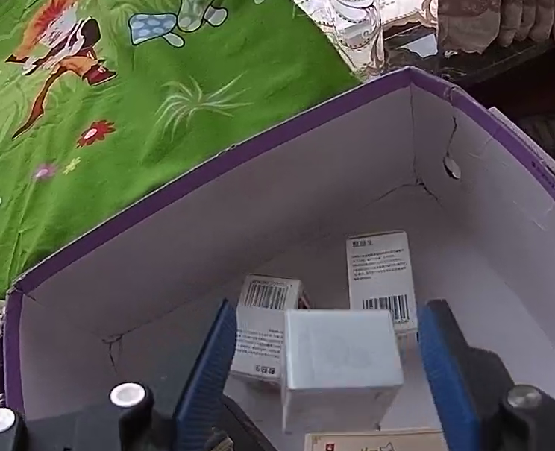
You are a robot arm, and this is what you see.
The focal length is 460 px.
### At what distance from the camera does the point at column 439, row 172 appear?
31.5 centimetres

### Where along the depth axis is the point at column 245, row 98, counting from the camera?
30.0 centimetres

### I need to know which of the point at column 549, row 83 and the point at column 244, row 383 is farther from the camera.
the point at column 549, row 83

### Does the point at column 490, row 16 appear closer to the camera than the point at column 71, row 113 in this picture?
no

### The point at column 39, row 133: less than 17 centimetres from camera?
no

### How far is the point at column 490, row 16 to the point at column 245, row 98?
84.2 centimetres

